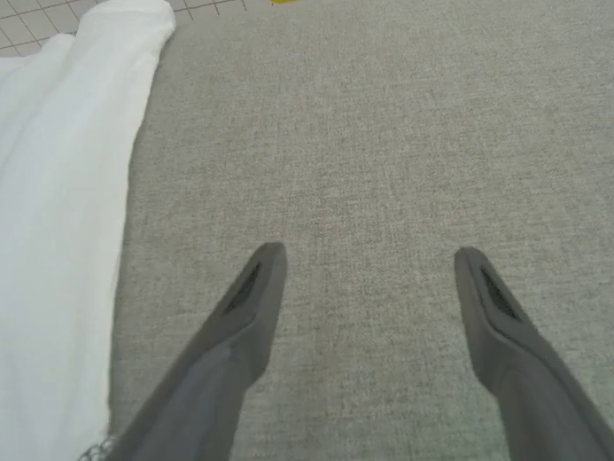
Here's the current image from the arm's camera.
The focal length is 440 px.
Input: distance camera the spot at pixel (x=374, y=301)
Report lengths in cm. A rough figure will do. Return JSON.
Output: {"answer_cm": 13}
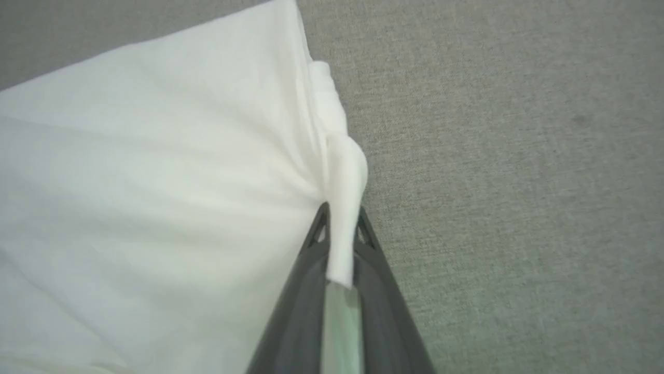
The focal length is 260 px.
Input: distance camera the spot at pixel (x=520, y=135)
Report lengths in cm. A rough figure will do. Return JSON.
Output: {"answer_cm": 12}
